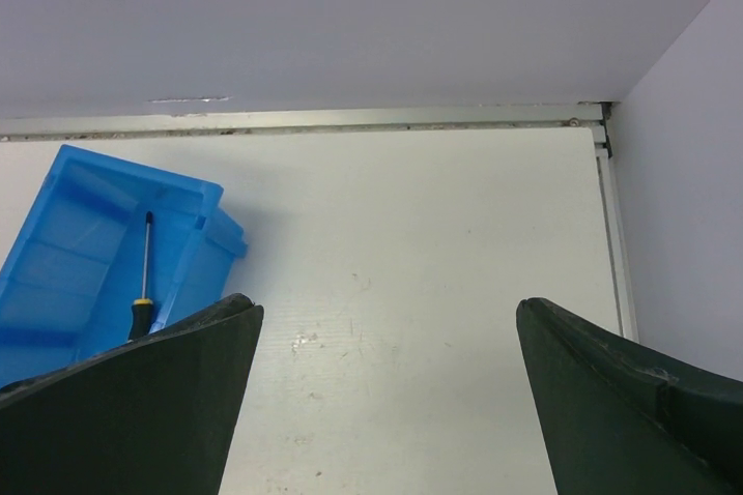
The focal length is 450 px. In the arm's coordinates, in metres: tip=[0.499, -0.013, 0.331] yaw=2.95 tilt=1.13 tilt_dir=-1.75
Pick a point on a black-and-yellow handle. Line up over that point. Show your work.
Black-and-yellow handle: at (144, 308)
Where the gripper would land: (394, 344)
Error right in the image ≈ -0.255 m
Error up in the image ≈ 0.033 m
Image right, in the arm's axes = (cos(yaw), sin(yaw)) = (cos(2.95), sin(2.95)) = (-0.982, 0.190)
Image up, in the arm's axes = (-sin(yaw), cos(yaw)) = (-0.190, -0.982)
Move = error right × image right + error up × image up = -0.255 × (-0.982, 0.190) + 0.033 × (-0.190, -0.982) = (0.244, -0.081) m
Target = tip + move = (0.499, -0.013) + (0.244, -0.081) = (0.743, -0.094) m
Length of the move = √(0.244² + (-0.081)²) = 0.257 m
Lined up before moving (within 0.02 m)? 0.257 ≥ 0.02, so no
